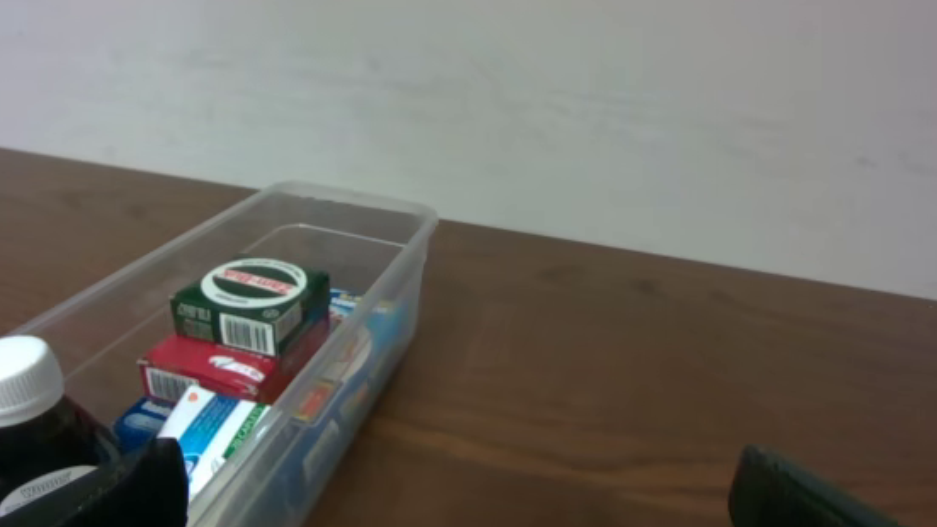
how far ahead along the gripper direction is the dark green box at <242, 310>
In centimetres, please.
17.1
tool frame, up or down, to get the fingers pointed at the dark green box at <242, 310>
down
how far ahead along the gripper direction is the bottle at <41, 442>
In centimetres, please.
8.1
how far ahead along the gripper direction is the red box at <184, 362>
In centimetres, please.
16.1
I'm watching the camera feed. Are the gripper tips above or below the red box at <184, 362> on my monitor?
below
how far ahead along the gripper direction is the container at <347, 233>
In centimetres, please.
31.3
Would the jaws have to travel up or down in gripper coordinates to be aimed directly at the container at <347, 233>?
down
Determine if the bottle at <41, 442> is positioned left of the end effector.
yes
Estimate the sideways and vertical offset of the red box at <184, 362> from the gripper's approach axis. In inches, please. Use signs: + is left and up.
(5.4, -3.1)
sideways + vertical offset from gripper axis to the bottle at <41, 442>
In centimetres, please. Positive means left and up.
(14.9, -6.1)
